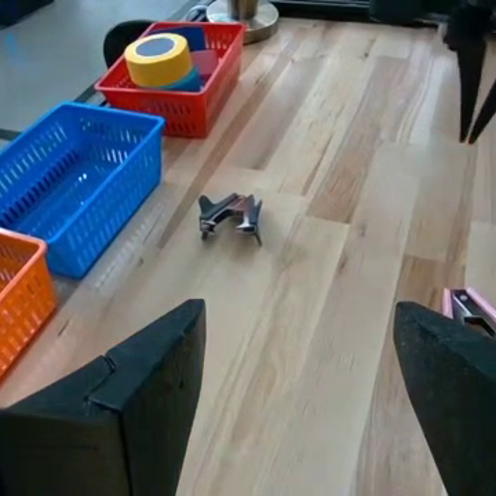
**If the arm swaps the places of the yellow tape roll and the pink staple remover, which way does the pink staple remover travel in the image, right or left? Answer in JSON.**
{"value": "left"}

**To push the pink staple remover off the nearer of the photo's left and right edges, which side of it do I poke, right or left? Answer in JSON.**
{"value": "left"}

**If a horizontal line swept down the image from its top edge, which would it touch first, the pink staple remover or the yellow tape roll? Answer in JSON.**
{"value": "the yellow tape roll"}

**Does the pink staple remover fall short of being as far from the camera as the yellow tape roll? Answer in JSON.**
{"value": "yes"}

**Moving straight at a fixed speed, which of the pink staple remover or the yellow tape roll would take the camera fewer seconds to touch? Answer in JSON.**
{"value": "the pink staple remover"}

